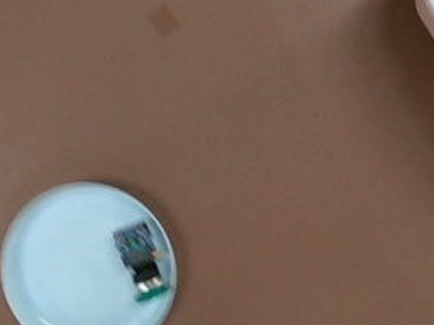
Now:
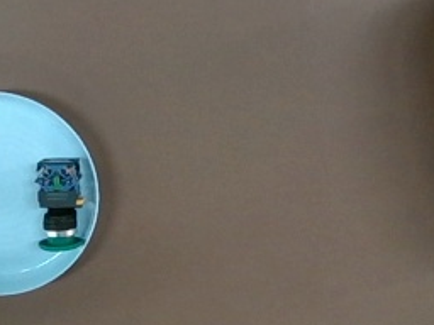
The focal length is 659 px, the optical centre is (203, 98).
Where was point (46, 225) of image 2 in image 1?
[136, 283]
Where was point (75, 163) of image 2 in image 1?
[143, 224]
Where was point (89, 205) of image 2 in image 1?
[165, 255]
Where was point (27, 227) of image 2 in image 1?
[122, 289]
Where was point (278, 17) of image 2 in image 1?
[265, 54]
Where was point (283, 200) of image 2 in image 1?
[321, 200]
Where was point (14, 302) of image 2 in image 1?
out of view
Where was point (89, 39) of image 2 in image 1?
[122, 122]
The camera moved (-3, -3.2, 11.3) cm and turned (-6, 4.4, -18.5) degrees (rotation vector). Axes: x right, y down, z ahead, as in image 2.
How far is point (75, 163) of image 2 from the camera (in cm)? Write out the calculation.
Same point in image 1: (143, 224)
Lens distortion: small
Corrected for the turn = (143, 224) rotated by (6, -4.4, 18.5) degrees = (67, 122)
Disparity in y = 122 - 163 = -41 px
Pixels from centre = 122 - 98 = 24 px
Depth = (focal length * move down - pixels from centre * move ahead) / disparity = (659 * (-3.2) - 24 * 11.3) / (-41) = (-2108.8 - 271.2) / (-41) = -2380 / (-41) = 58.0 cm
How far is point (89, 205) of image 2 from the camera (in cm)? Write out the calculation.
Same point in image 1: (165, 255)
Lens distortion: small
Corrected for the turn = (165, 255) rotated by (6, -4.4, 18.5) degrees = (79, 158)
Disparity in y = 158 - 205 = -47 px
Pixels from centre = 158 - 98 = 60 px
Depth = (focal length * move down - pixels from centre * move ahead) / disparity = (659 * (-3.2) - 60 * 11.3) / (-47) = (-2108.8 - 678) / (-47) = -2786.8 / (-47) = 59.3 cm
